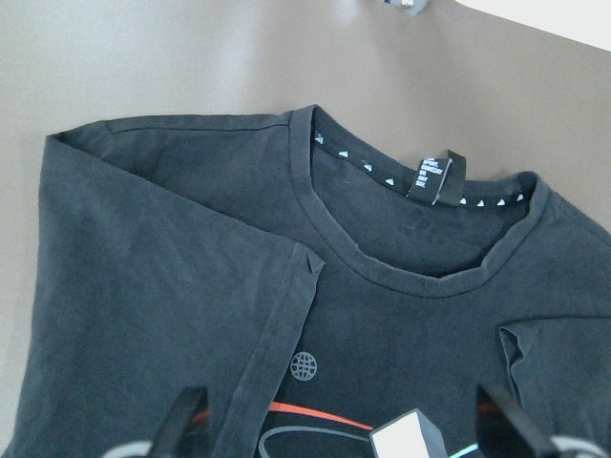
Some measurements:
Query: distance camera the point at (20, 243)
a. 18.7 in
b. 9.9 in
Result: b
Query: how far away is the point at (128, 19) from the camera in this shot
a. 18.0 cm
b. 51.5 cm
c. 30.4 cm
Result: c
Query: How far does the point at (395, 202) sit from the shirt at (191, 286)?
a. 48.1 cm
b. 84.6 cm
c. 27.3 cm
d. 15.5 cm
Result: d
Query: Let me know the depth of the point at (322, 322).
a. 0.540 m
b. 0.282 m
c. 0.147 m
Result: b
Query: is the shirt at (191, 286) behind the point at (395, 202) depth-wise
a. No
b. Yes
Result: a
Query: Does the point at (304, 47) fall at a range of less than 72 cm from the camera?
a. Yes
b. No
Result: a
